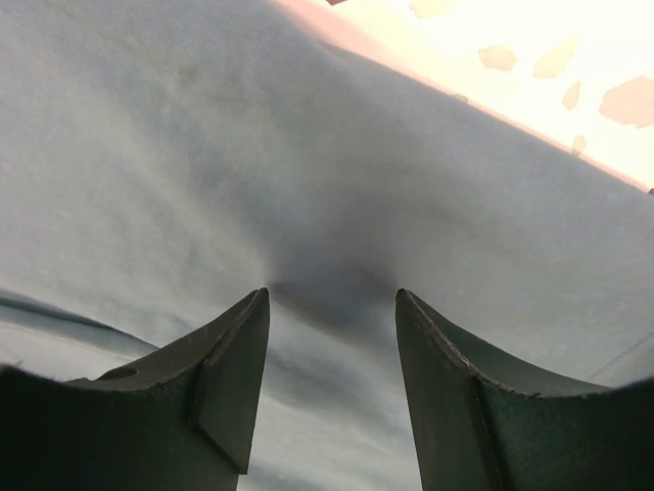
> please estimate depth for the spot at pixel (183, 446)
6.7 centimeters.
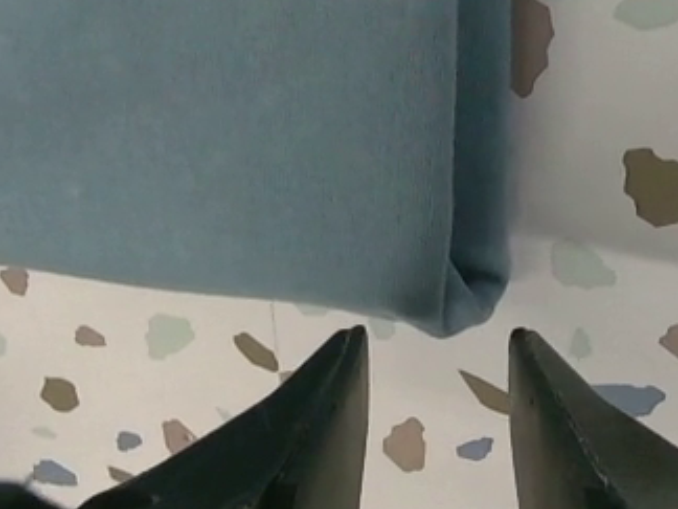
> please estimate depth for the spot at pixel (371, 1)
14.1 centimeters.
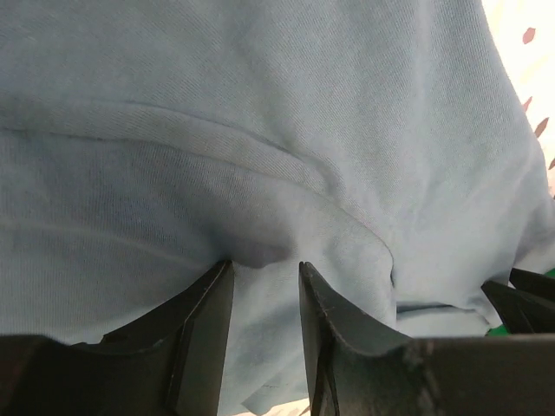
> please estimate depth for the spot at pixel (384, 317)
24.3 centimeters.
